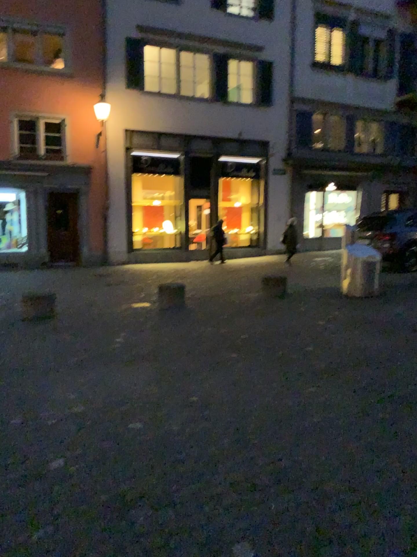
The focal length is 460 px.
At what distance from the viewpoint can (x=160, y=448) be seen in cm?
277

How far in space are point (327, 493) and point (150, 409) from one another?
1.54m

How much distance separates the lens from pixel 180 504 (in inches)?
85.7

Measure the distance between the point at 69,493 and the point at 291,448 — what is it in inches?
49.7

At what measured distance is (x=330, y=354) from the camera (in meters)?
4.76

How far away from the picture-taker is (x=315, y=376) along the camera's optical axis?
4094mm

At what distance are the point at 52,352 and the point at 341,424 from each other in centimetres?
321

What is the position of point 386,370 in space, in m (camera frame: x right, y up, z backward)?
(1.62, -0.88, -4.16)

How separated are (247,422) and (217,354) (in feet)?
5.73

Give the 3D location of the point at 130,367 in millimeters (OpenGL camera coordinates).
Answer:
(-749, -922, -4457)

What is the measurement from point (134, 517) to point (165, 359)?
266 cm

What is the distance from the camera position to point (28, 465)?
8.52 ft

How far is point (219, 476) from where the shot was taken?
2.42 metres

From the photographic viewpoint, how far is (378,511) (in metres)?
2.11

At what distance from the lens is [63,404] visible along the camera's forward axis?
139 inches

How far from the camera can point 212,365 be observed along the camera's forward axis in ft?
14.7

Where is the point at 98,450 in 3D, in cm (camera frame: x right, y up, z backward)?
(-66, -107, -276)
